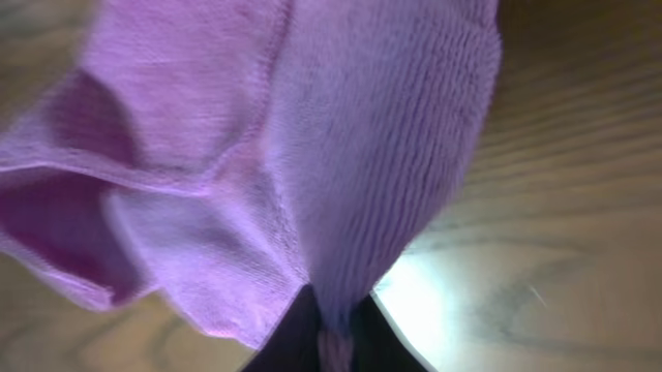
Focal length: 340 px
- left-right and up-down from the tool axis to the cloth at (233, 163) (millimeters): left: 42 and up: 18
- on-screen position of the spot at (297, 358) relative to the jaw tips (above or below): below
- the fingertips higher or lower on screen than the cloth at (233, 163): lower
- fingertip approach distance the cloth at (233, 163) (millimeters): 67
